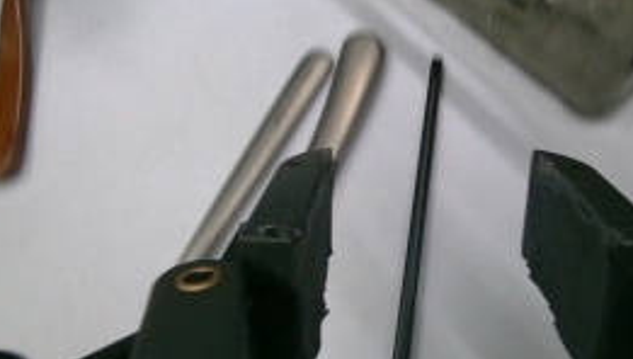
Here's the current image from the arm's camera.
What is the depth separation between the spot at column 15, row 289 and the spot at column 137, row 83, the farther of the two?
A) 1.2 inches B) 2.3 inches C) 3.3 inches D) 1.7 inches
A
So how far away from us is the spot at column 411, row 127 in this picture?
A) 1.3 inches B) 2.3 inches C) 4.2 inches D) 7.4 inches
D
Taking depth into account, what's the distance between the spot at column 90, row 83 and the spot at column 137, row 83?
0.8 inches.
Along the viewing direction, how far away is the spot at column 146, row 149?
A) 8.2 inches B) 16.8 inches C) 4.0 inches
A
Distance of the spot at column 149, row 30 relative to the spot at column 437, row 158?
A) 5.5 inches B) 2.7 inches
A
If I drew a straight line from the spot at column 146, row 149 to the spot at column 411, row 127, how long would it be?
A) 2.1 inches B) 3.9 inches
B
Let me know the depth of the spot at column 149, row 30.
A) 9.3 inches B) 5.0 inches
A
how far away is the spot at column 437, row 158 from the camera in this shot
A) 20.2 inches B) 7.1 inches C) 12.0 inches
B
